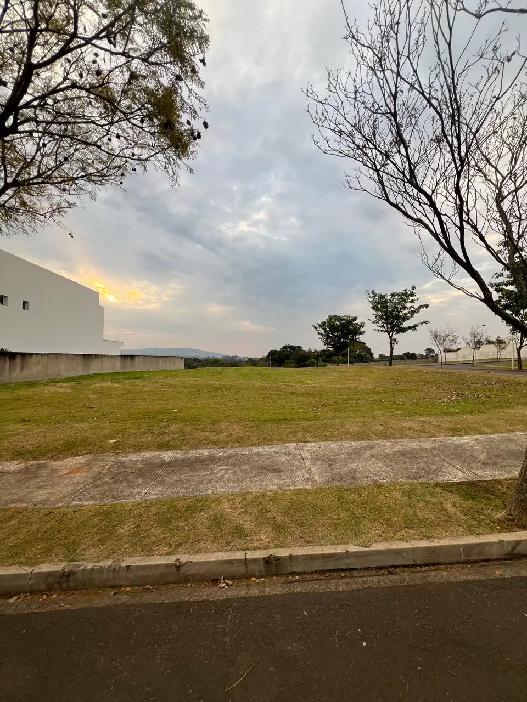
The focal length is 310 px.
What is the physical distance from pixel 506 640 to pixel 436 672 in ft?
1.91

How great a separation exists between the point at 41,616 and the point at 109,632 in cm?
60

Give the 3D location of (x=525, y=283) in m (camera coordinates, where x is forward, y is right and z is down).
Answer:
(3.67, 3.06, -0.79)

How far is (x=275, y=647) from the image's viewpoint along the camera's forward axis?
2012 mm

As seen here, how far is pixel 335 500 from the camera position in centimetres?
365

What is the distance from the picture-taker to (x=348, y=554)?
9.04ft

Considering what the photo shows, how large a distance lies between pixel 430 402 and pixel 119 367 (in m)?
19.8

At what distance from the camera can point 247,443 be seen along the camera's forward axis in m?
5.87

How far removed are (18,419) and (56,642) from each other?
7557 mm

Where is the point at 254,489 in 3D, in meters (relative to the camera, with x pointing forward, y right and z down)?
(4.03, -0.12, 1.78)

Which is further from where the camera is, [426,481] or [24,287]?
[24,287]

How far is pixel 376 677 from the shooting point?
182 centimetres

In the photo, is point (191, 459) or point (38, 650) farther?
point (191, 459)

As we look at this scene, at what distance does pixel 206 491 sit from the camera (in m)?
4.01

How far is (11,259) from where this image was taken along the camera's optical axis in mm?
20656

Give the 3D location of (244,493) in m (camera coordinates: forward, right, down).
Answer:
(3.91, -0.24, 1.78)

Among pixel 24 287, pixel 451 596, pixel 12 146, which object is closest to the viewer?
pixel 451 596

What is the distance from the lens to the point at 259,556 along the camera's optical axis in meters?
2.72

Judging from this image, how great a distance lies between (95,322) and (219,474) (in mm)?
30654

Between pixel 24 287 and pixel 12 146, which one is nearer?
pixel 12 146

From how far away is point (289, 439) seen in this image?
237 inches

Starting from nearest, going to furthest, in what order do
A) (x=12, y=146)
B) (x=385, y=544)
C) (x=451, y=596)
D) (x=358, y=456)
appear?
(x=451, y=596)
(x=385, y=544)
(x=358, y=456)
(x=12, y=146)

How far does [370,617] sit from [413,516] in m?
1.37
